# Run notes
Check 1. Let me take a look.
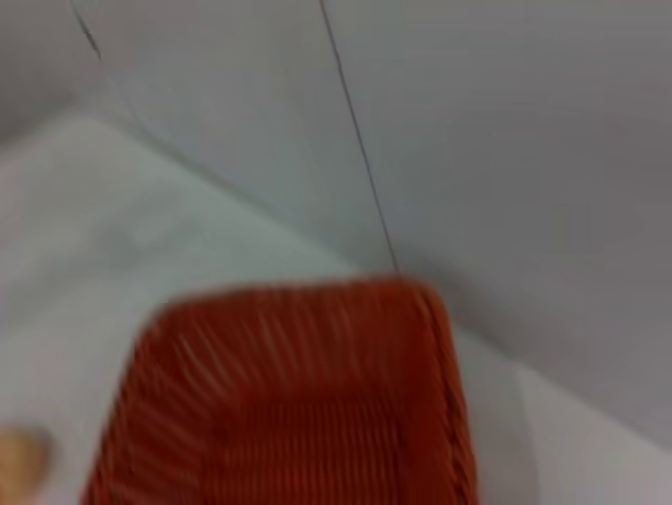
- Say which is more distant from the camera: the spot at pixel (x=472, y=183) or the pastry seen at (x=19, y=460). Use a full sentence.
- For the spot at pixel (x=472, y=183) versus the pastry seen at (x=19, y=460), the deeper object is the pastry seen at (x=19, y=460).
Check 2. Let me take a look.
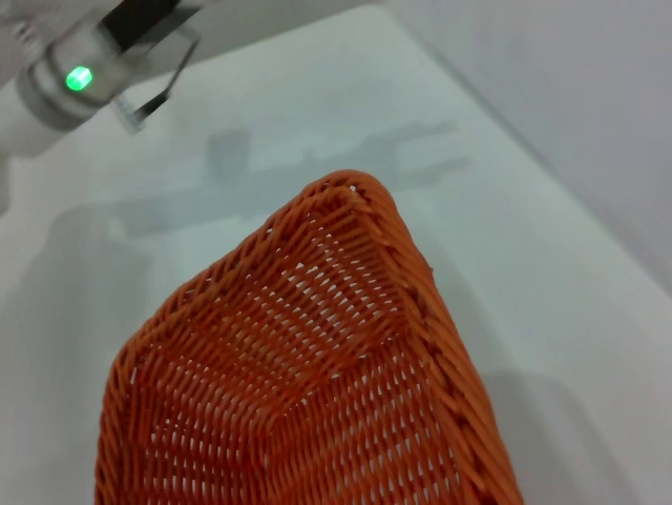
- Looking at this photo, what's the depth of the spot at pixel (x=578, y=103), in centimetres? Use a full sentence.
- The photo places the spot at pixel (x=578, y=103) at a depth of 48.4cm.
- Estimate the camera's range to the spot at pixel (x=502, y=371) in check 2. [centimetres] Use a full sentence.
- The camera's distance to the spot at pixel (x=502, y=371) in check 2 comes out to 43.8cm.
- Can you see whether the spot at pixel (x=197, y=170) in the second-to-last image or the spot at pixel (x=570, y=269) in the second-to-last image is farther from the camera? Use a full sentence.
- Comparing the spot at pixel (x=570, y=269) in the second-to-last image and the spot at pixel (x=197, y=170) in the second-to-last image, the more distant object is the spot at pixel (x=197, y=170) in the second-to-last image.
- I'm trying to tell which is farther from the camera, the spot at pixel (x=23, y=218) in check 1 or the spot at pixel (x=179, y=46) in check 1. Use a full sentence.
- Between the spot at pixel (x=23, y=218) in check 1 and the spot at pixel (x=179, y=46) in check 1, the greater distance from the camera belongs to the spot at pixel (x=23, y=218) in check 1.
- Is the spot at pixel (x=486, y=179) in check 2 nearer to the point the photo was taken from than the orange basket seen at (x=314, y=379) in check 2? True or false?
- False
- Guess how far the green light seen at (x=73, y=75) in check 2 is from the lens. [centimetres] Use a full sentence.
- From where the picture was taken, the green light seen at (x=73, y=75) in check 2 is about 44.9cm away.
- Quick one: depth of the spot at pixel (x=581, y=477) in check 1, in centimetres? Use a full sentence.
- From where the picture was taken, the spot at pixel (x=581, y=477) in check 1 is about 38.3cm away.
